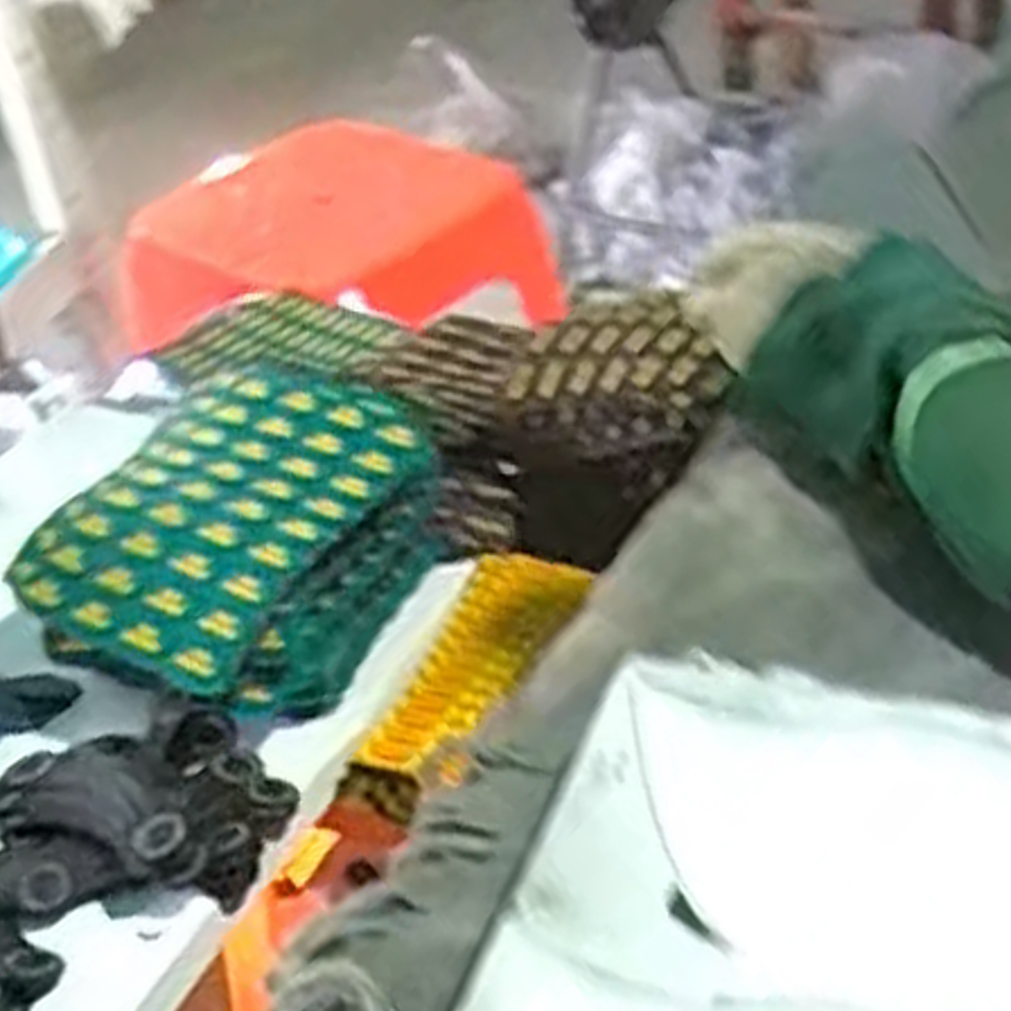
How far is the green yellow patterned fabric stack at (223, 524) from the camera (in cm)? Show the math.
Edge pixels: (10, 562), (444, 560)
Physical size ≈ 25.0 cm
Size in the image = √((444 - 10)² + (562 - 560)²) = 434 px
Focal length ≈ 1580 px
Distance = focal length · physical size / size in the image = 1580 · 25.0 / 434 = 91.0 cm
